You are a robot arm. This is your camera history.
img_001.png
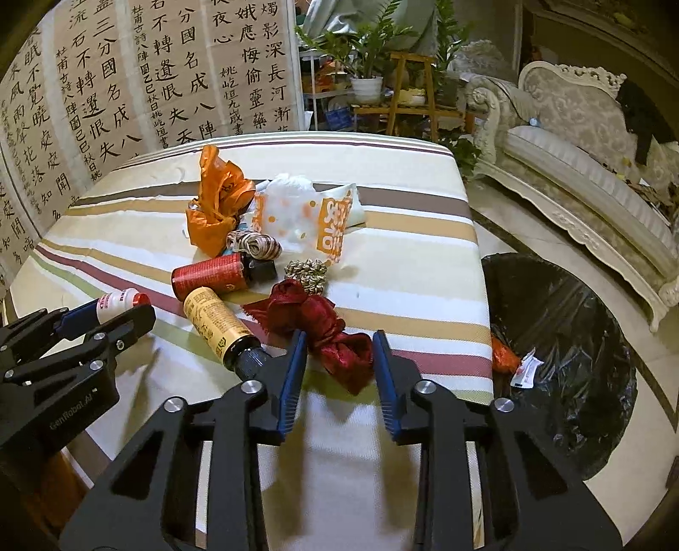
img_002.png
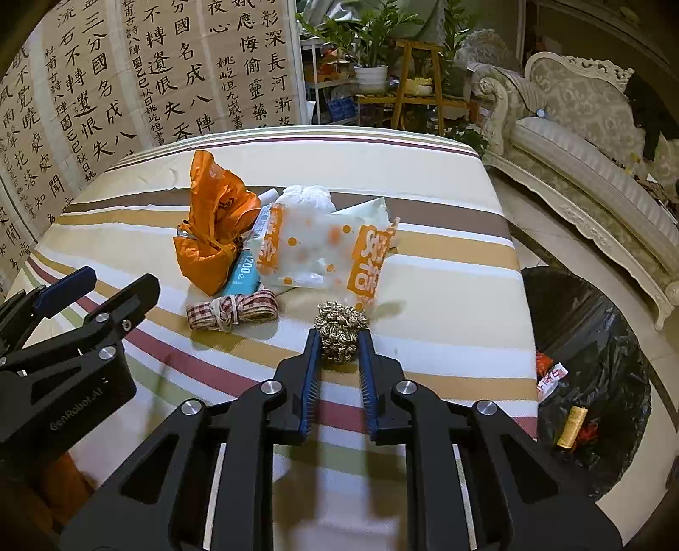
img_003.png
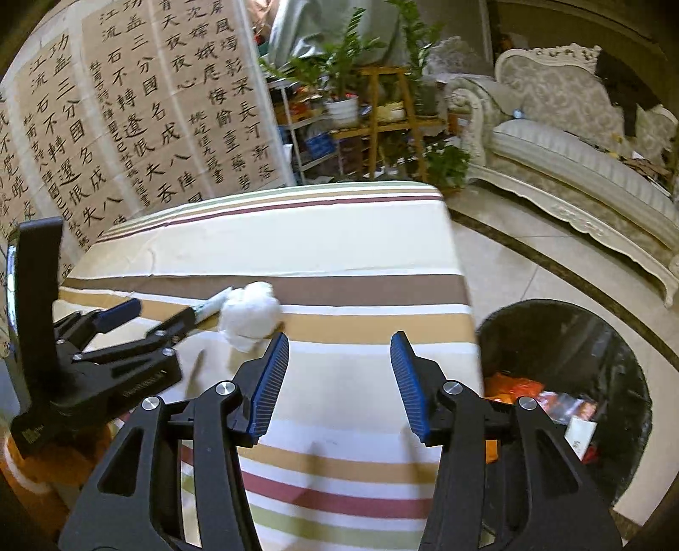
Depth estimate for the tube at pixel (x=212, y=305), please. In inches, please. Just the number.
8.0

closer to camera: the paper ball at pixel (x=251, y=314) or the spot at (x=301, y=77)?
paper ball at pixel (x=251, y=314)

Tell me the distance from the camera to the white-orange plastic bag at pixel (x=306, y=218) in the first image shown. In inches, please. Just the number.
6.8

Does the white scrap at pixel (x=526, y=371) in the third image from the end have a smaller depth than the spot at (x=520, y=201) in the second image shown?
yes

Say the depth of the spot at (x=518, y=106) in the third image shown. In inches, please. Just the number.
47.1

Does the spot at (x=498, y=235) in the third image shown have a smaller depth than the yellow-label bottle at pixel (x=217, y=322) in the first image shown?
no

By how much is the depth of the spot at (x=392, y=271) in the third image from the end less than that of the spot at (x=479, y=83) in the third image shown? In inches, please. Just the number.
32.4

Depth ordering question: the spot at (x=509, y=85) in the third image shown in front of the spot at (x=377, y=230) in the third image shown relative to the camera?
no

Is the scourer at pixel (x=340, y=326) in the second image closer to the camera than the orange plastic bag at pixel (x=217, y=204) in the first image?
yes

